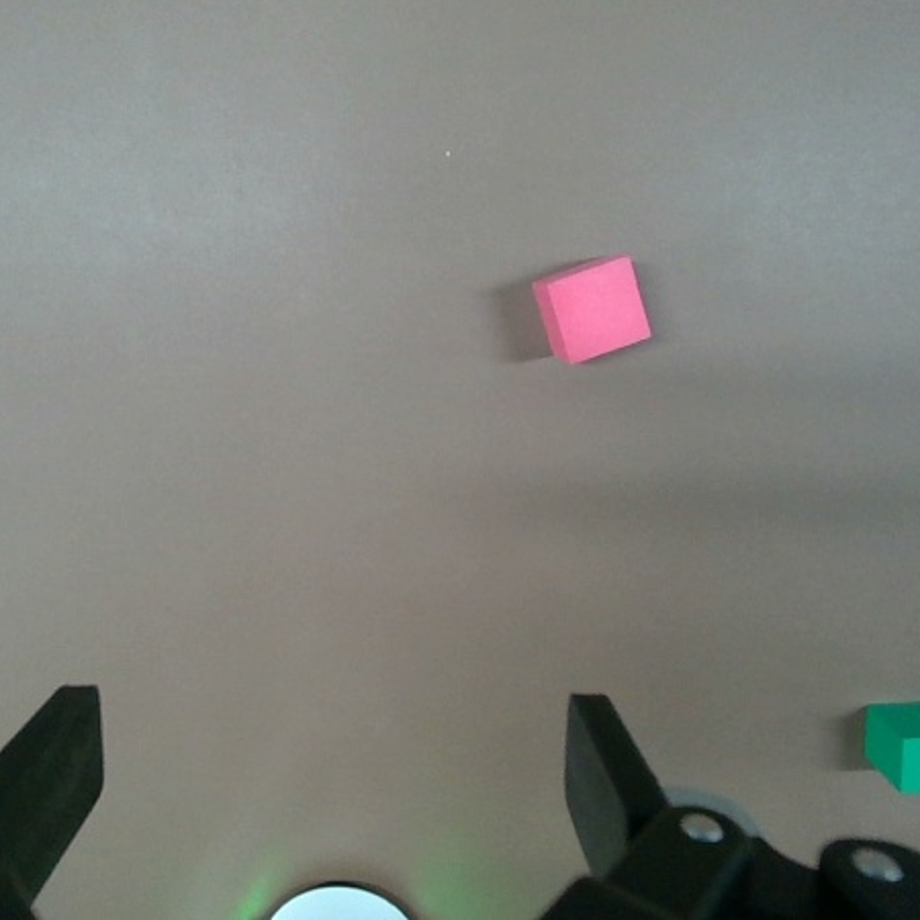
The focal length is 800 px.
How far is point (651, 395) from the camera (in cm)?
62.0
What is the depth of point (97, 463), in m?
0.641
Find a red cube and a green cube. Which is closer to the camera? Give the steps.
Red cube: at (589, 309), depth ≈ 54.9 cm
Green cube: at (916, 747), depth ≈ 62.3 cm
Compare the depths: 54.9 < 62.3
Answer: red cube
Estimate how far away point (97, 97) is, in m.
0.582
